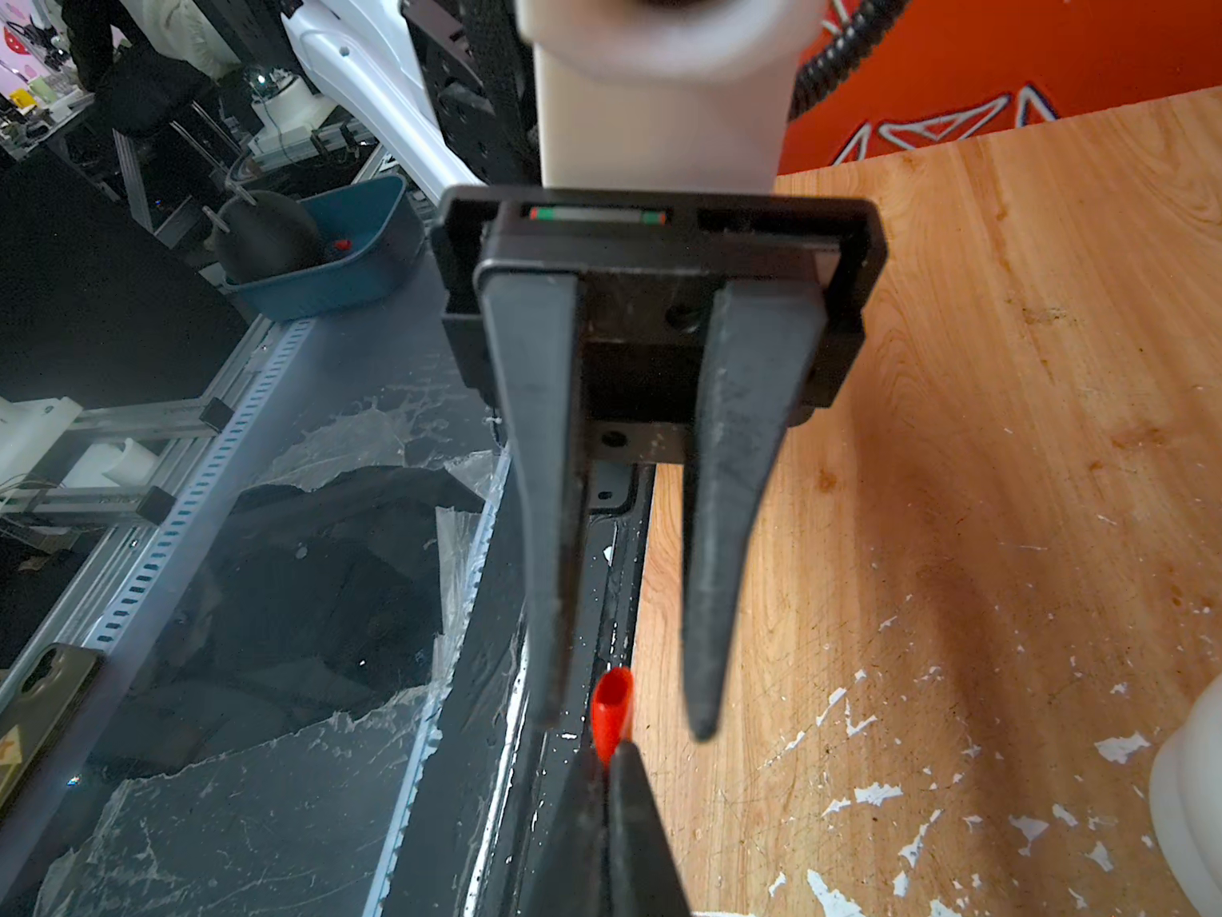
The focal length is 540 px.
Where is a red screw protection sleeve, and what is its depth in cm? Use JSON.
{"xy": [613, 703], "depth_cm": 9.4}
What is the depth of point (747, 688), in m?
0.296
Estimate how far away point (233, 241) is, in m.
0.619
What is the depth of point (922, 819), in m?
0.245
